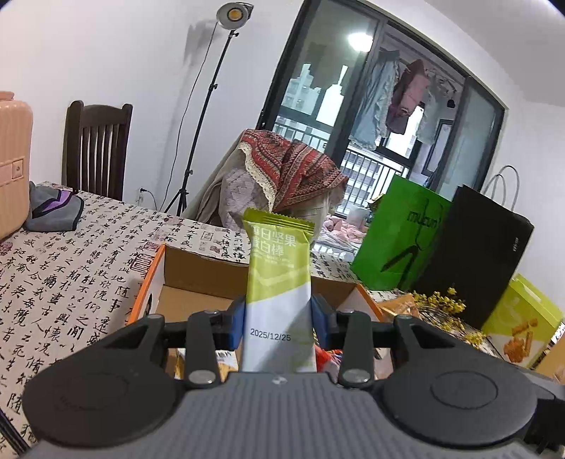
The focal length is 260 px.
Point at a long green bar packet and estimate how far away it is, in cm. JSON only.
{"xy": [277, 332], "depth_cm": 13.1}
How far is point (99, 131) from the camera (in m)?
0.708
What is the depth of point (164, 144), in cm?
159.9
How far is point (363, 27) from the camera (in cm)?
155.2
